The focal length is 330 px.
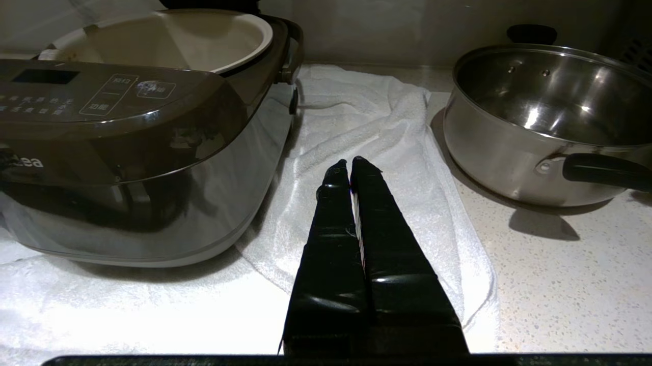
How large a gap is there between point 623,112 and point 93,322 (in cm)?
63.7

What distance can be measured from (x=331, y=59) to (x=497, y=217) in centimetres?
42.0

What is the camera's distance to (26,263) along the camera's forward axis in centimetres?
34.9

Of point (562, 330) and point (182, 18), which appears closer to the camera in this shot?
point (562, 330)

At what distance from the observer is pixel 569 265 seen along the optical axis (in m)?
0.347

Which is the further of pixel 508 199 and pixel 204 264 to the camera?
pixel 508 199

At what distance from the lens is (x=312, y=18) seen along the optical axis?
590mm

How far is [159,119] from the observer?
0.208 m

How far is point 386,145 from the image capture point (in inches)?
18.55

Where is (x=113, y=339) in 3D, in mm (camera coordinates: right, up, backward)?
(-193, -141, -293)

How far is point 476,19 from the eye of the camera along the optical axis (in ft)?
1.805

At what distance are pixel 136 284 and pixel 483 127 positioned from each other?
0.402 meters

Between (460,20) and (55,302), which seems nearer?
(55,302)

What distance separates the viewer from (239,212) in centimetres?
29.7

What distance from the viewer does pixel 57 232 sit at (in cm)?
26.0

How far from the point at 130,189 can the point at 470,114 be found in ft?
1.121

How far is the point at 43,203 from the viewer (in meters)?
0.233

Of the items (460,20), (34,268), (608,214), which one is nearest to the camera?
(34,268)

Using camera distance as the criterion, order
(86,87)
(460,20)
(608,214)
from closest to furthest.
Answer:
(86,87) < (608,214) < (460,20)

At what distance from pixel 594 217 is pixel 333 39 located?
49.1 centimetres

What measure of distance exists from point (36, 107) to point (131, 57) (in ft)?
0.844

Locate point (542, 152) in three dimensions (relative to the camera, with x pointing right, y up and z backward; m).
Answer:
(0.220, 0.032, -0.330)

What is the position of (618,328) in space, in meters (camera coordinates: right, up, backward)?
(0.272, -0.135, -0.301)
